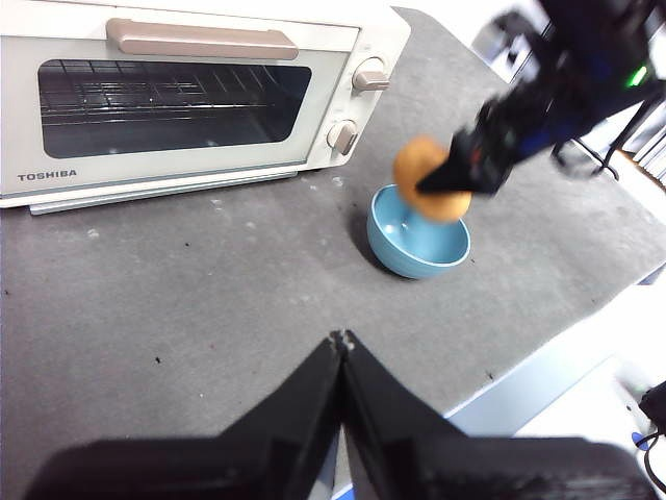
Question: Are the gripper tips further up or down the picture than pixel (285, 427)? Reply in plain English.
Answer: In the picture, the gripper tips appear further up.

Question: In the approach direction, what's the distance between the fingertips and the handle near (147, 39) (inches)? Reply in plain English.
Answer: Still 9 in.

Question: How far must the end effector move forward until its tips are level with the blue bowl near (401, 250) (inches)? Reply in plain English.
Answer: Around 14 in forward.

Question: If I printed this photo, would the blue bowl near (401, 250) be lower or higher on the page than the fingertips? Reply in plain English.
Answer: In the photo, the blue bowl near (401, 250) appears higher than the fingertips.

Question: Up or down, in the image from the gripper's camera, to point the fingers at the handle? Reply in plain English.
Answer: Go up.

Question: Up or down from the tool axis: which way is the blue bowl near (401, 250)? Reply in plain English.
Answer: It's down in the gripper's frame.

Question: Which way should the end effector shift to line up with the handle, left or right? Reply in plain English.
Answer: Left, that's it.

